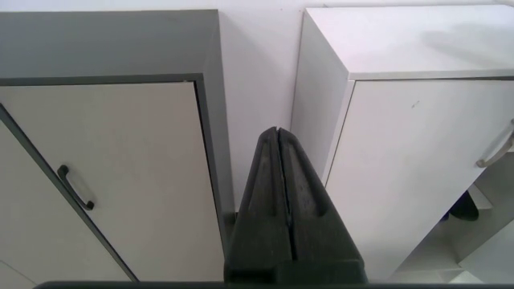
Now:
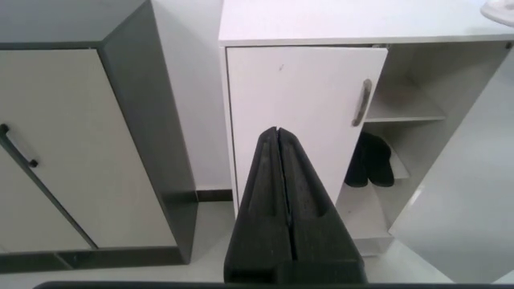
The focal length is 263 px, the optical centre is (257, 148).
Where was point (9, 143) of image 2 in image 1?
[67, 185]
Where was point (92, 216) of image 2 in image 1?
[144, 255]
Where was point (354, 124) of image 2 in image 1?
[480, 165]
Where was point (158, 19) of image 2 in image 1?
[224, 32]
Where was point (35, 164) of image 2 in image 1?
[91, 206]
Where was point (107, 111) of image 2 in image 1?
[188, 151]
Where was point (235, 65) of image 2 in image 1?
[360, 100]
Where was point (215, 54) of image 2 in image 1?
[283, 71]
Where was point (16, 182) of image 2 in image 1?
[66, 224]
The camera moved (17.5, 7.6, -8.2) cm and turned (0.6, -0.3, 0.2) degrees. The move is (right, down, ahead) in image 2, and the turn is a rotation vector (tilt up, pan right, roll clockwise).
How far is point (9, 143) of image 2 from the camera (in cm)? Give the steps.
In image 1: (67, 185)
Lens distortion: small
Without the rotation = (67, 185) rotated by (-0.6, 0.3, -0.2) degrees = (69, 188)
Disparity in x = 69 - 9 = 60 px
Pixels from centre = 69 - 257 = -188 px
Depth = (focal length * move right - pixels from centre * move ahead) / disparity = (263 * 17.5 - (-188) * (-8.2)) / 60 = (4602.5 - 1541.6) / 60 = 3060.9 / 60 = 51.0 cm
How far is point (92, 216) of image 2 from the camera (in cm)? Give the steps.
In image 1: (144, 255)
Lens distortion: small
Without the rotation = (144, 255) rotated by (-0.6, 0.3, -0.2) degrees = (146, 258)
Disparity in x = 146 - 92 = 54 px
Pixels from centre = 146 - 257 = -111 px
Depth = (focal length * move right - pixels from centre * move ahead) / disparity = (263 * 17.5 - (-111) * (-8.2)) / 54 = (4602.5 - 910.2) / 54 = 3692.3 / 54 = 68.4 cm
